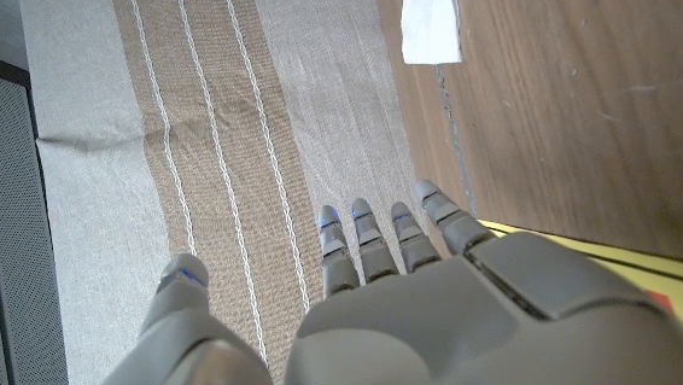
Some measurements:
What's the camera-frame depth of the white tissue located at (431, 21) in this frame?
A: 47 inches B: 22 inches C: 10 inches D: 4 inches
C
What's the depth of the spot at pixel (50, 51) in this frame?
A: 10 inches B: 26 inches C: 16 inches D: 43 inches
B
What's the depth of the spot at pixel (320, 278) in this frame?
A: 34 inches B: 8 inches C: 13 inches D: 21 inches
D
